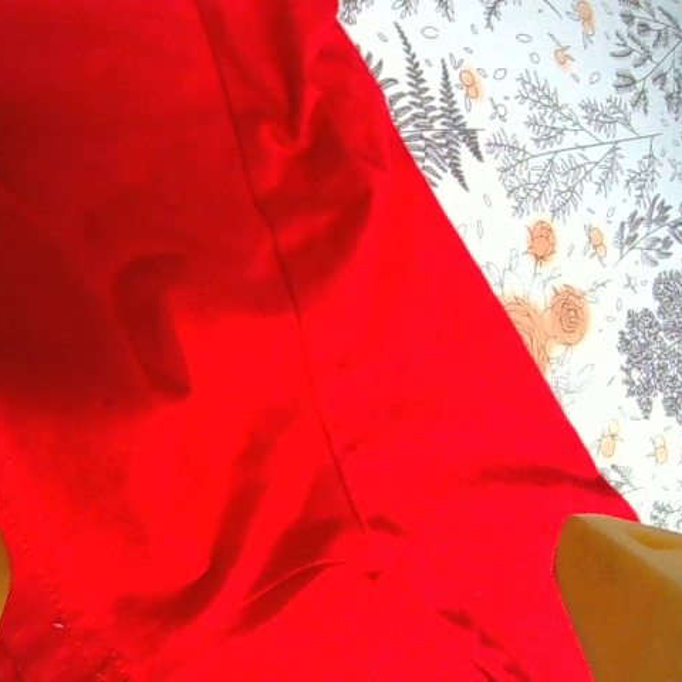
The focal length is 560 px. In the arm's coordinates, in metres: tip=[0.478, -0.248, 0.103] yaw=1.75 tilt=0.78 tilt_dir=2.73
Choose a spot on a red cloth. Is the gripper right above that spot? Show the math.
Red cloth: at (154, 311)
Where the gripper would land: (164, 506)
Offset right in the picture ≈ -0.002 m
Offset up in the picture ≈ 0.055 m
Picture right, in the arm's axes = (cos(yaw), sin(yaw)) = (cos(1.75), sin(1.75)) = (-0.178, 0.984)
Picture up, in the arm's axes = (-sin(yaw), cos(yaw)) = (-0.984, -0.178)
Move = offset right × picture right + offset up × picture up = -0.002 × (-0.178, 0.984) + 0.055 × (-0.984, -0.178) = (-0.054, -0.012) m
New position = tip + move = (0.478, -0.248) + (-0.054, -0.012) = (0.424, -0.260) m
Length of the move = √((-0.054)² + (-0.012)²) = 0.055 m
Lined up (within 0.02 m)? 0.055 ≥ 0.02, so no
